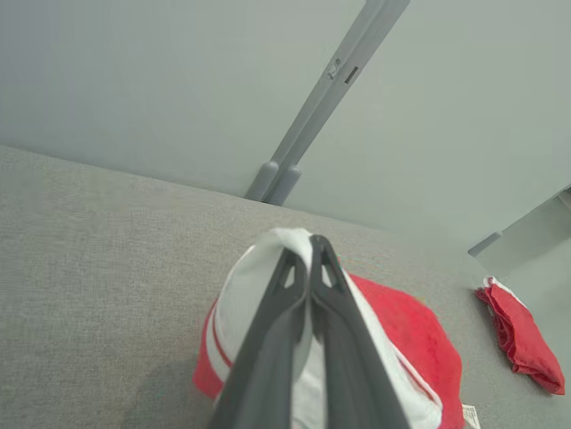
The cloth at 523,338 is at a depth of 48.3 centimetres.
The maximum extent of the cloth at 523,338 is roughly 20.1 centimetres.
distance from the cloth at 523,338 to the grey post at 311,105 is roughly 55.4 centimetres
